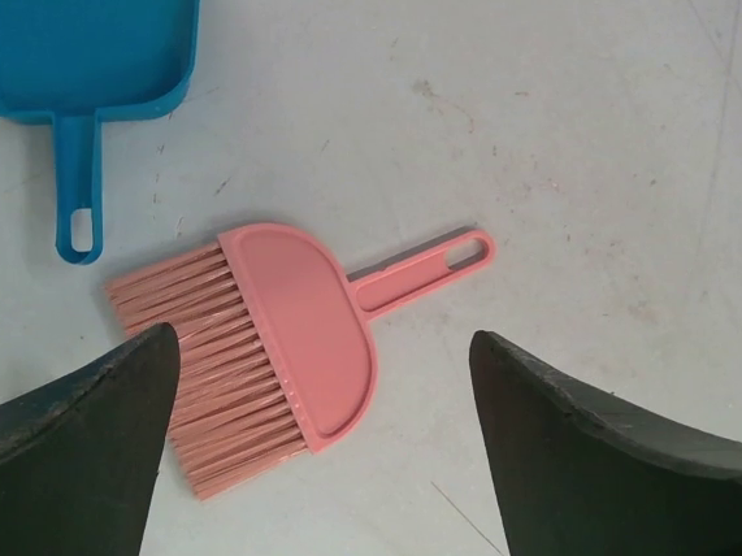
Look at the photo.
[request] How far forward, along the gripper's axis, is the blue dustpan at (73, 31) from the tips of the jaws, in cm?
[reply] 20.6 centimeters
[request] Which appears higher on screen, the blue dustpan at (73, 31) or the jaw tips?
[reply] the blue dustpan at (73, 31)
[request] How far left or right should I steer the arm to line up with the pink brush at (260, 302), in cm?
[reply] left 3.2 centimeters
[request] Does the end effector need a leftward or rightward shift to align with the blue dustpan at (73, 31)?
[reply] left
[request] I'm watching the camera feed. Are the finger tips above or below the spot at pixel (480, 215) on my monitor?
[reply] below
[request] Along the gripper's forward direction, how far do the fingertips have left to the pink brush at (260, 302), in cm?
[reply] 8.9 centimeters
